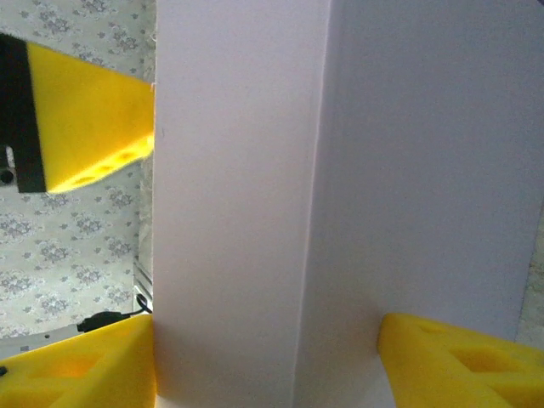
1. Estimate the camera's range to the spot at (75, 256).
Somewhere near 28.1 in.
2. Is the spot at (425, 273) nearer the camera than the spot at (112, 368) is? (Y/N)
N
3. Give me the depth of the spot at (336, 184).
About 2.7 in from the camera.
